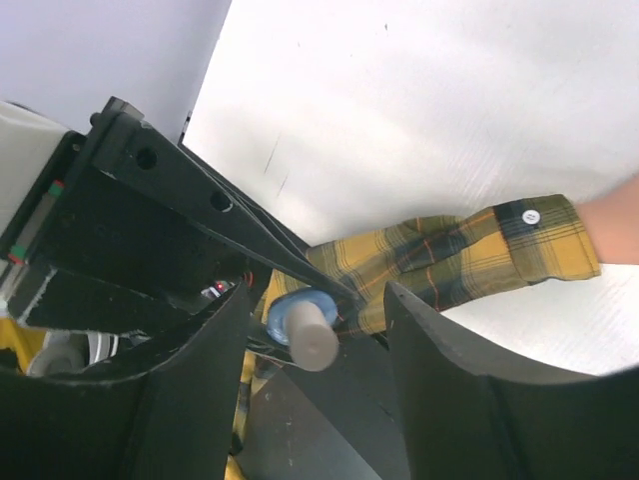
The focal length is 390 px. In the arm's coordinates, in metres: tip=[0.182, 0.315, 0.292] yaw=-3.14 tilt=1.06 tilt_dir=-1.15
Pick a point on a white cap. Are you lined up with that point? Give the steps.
White cap: at (314, 344)
Going straight down, the gripper lands at: (475, 273)
Error right in the image ~ 0.005 m, ignoring height (the point only appears left of the landing spot because of the viewpoint)
Error up in the image ~ -0.019 m
Image right, in the arm's axes = (cos(yaw), sin(yaw)) = (cos(-3.14), sin(-3.14)) = (-1.000, -0.002)
Image up, in the arm's axes = (-sin(yaw), cos(yaw)) = (0.002, -1.000)
Move = error right * image right + error up * image up = 0.005 * (-1.000, -0.002) + (-0.019) * (0.002, -1.000) = (-0.005, 0.019) m
New position = tip + move = (0.182, 0.315) + (-0.005, 0.019) = (0.177, 0.334) m
Distance to move = sqrt((-0.005)**2 + 0.019**2) = 0.01965 m
Lined up (within 0.02 m)? 0.01965 < 0.02, so yes
